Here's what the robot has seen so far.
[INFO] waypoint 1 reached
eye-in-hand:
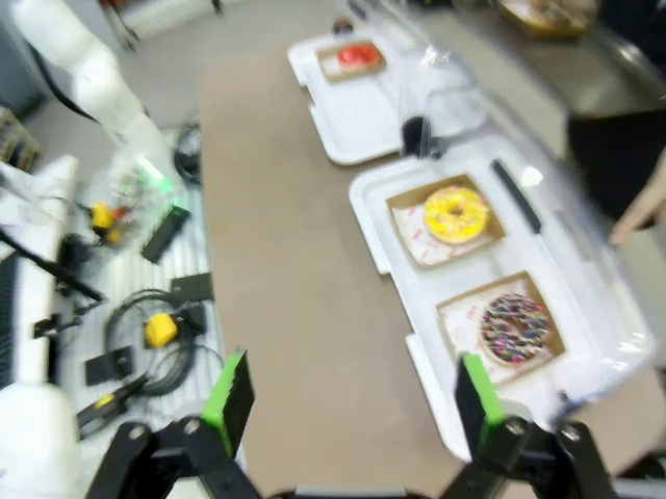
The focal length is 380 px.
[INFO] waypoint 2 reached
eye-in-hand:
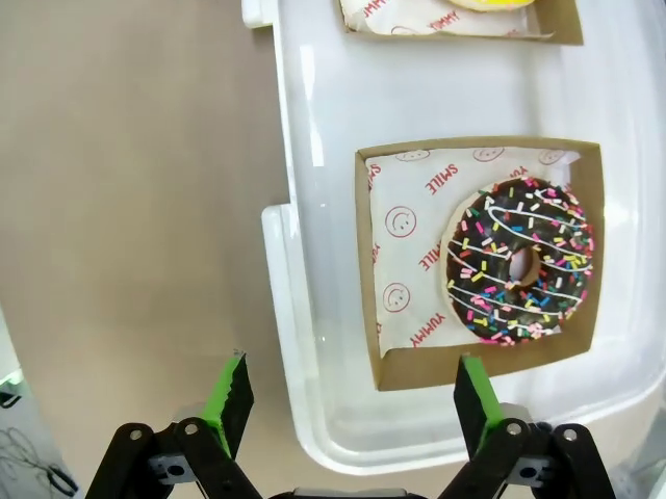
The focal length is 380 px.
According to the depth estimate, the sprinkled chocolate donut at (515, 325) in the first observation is 43.4 centimetres from the camera.
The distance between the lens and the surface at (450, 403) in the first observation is 42.6 centimetres.
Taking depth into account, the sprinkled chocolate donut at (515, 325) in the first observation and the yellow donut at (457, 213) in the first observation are 18.6 centimetres apart.
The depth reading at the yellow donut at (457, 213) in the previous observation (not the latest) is 53.2 centimetres.
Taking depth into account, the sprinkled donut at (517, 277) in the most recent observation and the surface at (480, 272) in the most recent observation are 3.9 centimetres apart.
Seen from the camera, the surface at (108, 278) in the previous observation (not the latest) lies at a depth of 82.3 centimetres.
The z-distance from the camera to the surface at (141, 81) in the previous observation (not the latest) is 270.8 centimetres.
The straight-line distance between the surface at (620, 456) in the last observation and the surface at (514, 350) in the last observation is 25.2 centimetres.
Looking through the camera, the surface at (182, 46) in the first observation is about 290.3 centimetres away.
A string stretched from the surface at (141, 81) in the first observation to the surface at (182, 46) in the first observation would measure 54.4 centimetres.
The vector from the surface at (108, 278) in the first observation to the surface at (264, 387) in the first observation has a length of 58.2 centimetres.
